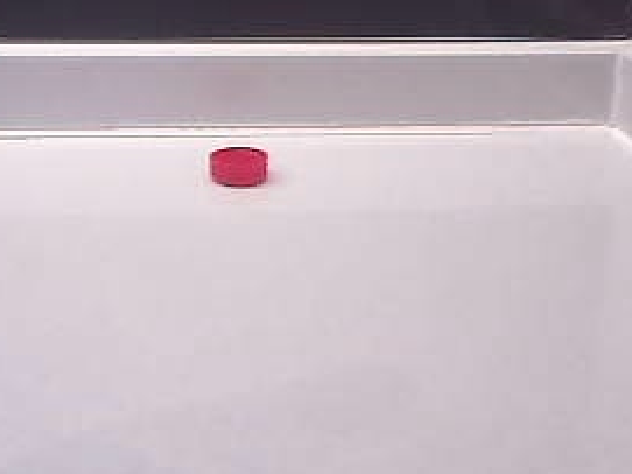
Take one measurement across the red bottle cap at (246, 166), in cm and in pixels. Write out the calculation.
Real size ≈ 3.4 cm
Endpoints: (208, 166), (269, 166)
Size in pixels = 269 − 208 = 61 px
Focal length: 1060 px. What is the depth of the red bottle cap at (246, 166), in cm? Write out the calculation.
Distance = focal length × real size / size in pixels = 1060 × 3.4 / 61 = 59.1 cm
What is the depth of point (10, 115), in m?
0.652
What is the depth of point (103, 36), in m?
0.668
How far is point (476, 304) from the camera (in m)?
0.453
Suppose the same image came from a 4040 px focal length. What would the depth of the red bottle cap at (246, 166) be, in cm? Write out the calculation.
Distance = focal length × real size / size in pixels = 4040 × 3.4 / 61 = 225.2 cm
